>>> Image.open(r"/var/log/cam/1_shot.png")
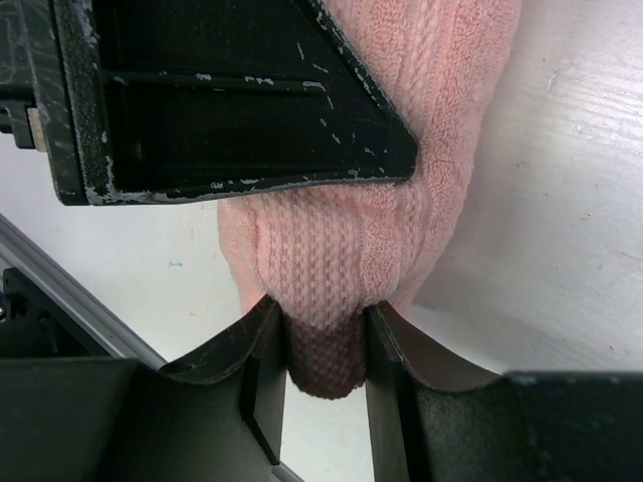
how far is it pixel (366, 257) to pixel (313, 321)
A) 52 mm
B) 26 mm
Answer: B
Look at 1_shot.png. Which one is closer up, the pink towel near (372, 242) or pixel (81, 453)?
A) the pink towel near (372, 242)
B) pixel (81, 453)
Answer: B
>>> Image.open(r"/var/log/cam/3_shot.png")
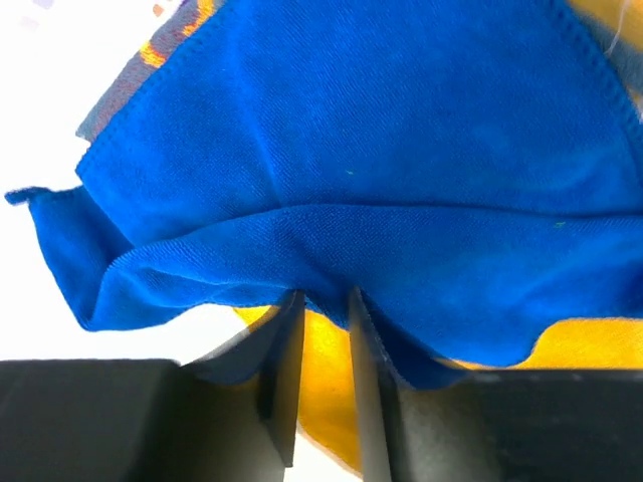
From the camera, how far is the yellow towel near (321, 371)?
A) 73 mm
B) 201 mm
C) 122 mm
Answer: B
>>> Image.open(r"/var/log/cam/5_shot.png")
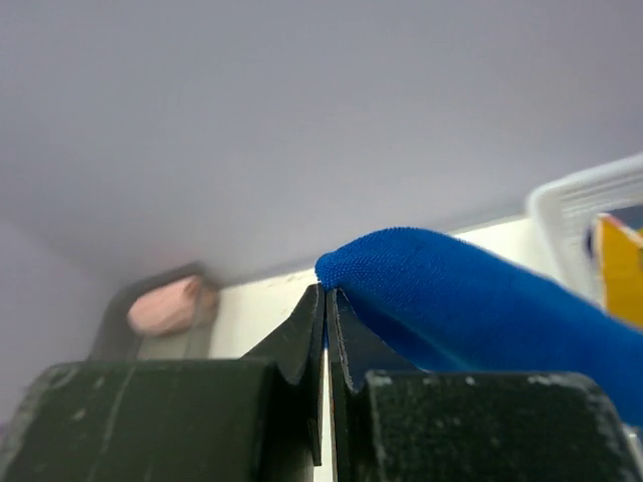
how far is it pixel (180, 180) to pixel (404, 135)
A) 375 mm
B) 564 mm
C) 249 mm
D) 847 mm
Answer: A
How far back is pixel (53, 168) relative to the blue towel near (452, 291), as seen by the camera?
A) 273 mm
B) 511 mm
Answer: B
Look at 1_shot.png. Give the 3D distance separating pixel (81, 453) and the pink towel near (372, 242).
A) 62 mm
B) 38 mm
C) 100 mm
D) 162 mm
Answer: C
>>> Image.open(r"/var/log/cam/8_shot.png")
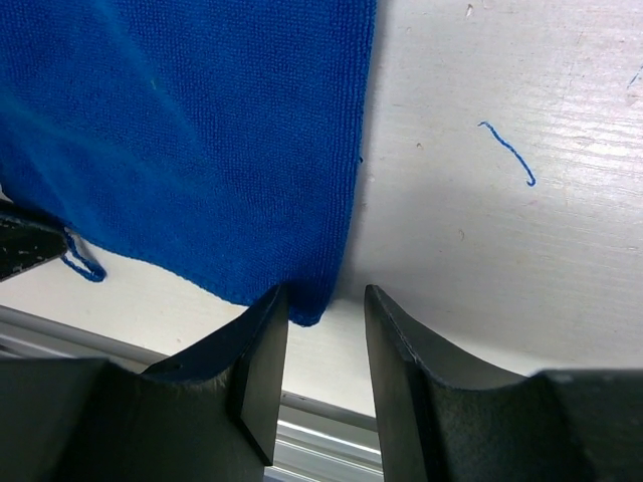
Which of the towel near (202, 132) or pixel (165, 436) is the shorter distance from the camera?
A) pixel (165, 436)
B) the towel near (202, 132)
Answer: A
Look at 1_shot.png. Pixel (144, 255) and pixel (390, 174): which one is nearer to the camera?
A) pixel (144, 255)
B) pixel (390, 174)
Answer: B
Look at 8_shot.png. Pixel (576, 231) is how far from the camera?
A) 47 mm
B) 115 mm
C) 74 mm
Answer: B
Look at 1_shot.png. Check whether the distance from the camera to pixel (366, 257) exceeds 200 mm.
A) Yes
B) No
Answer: B
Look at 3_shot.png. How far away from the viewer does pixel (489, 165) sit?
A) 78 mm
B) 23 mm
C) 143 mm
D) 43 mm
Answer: C
